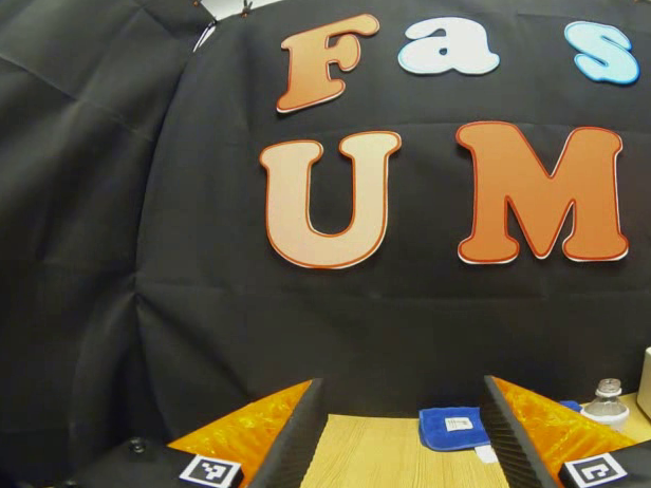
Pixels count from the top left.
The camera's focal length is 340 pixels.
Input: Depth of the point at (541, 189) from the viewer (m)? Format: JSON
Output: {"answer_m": 0.561}
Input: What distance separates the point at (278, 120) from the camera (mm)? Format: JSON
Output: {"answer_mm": 802}
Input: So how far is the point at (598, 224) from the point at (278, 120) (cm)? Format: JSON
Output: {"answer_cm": 78.7}
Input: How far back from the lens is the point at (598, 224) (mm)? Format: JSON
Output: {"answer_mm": 508}
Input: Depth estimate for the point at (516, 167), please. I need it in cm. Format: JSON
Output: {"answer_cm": 58.3}
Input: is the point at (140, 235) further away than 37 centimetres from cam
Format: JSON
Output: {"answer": true}
